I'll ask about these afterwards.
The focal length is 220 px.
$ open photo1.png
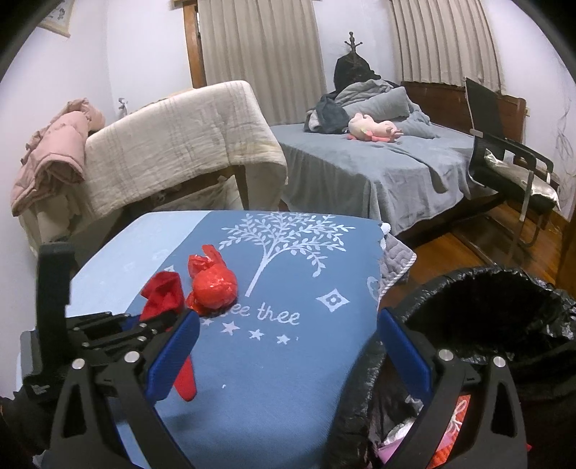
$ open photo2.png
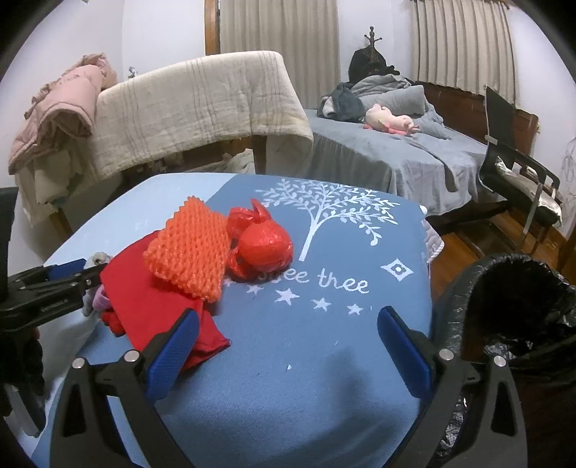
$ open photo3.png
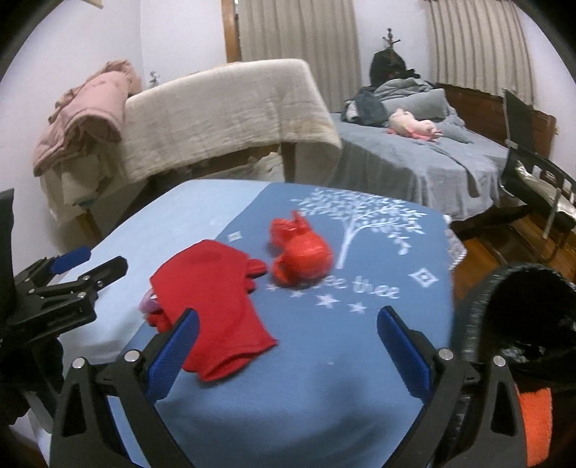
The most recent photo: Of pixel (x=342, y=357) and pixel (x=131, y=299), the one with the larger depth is pixel (x=131, y=299).
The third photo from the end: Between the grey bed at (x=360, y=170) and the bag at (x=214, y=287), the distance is 67 cm.
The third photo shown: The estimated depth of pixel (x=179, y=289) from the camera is 17 cm.
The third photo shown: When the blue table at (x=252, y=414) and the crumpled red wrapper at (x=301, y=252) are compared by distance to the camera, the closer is the blue table.
